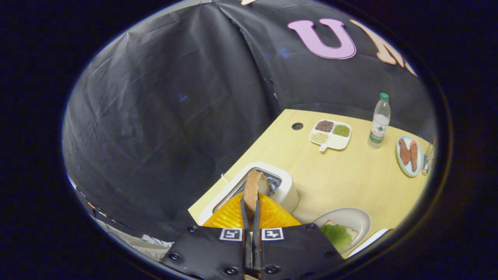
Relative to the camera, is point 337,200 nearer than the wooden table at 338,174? Yes.
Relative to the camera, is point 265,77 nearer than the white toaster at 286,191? No.
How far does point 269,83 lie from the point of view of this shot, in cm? 70 cm.
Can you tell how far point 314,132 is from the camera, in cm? 46 cm.
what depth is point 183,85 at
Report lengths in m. 0.49 m.
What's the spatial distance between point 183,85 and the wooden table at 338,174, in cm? 76 cm.
